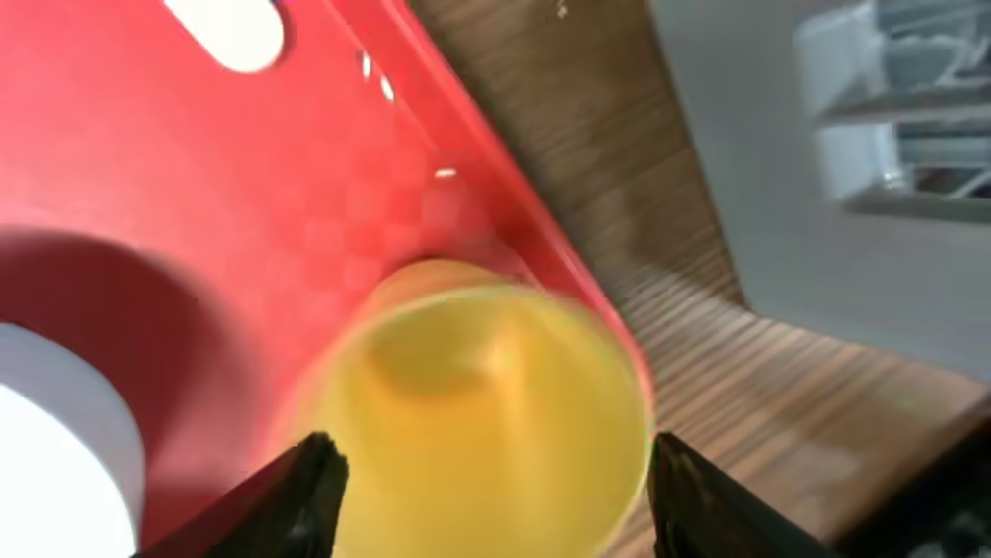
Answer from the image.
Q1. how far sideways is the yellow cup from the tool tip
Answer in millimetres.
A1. Left by 5 millimeters

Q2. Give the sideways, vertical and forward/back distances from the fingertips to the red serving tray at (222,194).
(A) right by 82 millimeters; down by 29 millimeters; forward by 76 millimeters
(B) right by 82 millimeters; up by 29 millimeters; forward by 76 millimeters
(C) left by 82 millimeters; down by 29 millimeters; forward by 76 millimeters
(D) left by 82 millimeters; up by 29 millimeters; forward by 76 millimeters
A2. D

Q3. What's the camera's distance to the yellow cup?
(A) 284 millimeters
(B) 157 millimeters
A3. B

